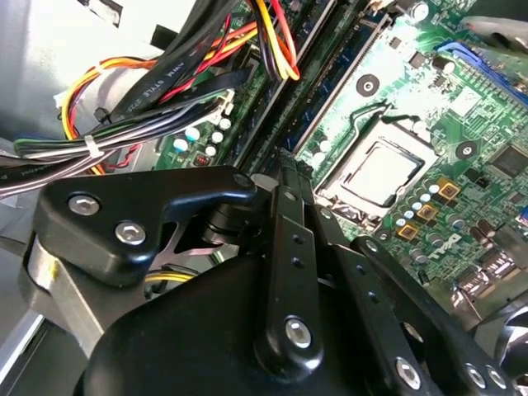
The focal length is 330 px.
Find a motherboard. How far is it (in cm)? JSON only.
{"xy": [404, 115], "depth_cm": 17.7}
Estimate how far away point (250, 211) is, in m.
0.112
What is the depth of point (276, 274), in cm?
7.5
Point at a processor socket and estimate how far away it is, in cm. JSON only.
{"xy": [389, 158], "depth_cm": 18.7}
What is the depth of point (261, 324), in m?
0.064
